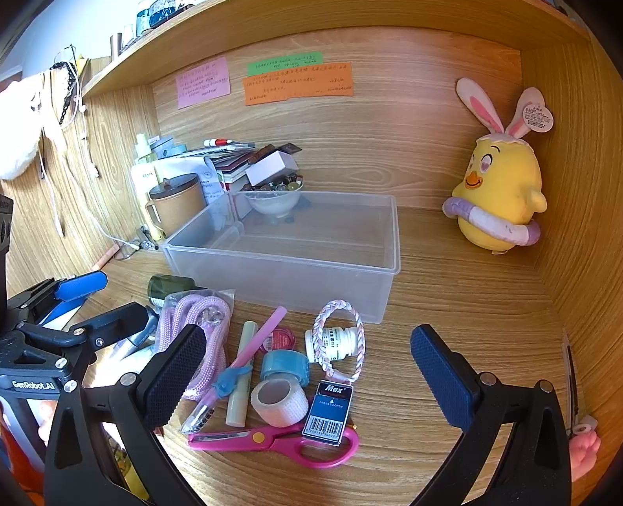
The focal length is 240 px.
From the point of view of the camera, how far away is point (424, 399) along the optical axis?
15.7cm

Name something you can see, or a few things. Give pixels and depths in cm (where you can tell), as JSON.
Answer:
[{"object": "yellow chick plush", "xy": [501, 202], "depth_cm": 23.5}, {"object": "Max staple box", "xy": [330, 411], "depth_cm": 14.8}, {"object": "braided bracelet", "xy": [336, 341]}, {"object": "clear plastic bin", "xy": [280, 281]}, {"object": "bagged pink rope", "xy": [203, 325]}]

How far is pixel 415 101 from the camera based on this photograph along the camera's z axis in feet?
1.06

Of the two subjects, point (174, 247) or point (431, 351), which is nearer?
point (431, 351)

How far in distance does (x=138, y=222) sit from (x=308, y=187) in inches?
15.76

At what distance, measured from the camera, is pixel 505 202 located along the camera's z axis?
0.23 metres

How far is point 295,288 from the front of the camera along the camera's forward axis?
0.23m

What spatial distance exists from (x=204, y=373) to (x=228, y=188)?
0.32 meters

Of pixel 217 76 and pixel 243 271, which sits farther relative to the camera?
pixel 217 76

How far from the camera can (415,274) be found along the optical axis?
0.28m

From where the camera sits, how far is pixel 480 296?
0.24 m

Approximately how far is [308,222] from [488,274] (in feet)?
0.92

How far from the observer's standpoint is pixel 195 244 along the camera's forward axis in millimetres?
303

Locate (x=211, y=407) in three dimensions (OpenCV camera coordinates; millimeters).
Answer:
(-79, 123, 153)

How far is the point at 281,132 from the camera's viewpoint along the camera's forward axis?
0.42 metres

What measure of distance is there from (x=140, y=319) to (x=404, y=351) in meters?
0.21

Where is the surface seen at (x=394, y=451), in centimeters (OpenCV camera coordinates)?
(6.2, 14.4, 12.6)

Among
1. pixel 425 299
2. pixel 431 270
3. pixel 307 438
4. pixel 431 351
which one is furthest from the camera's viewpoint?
pixel 431 270
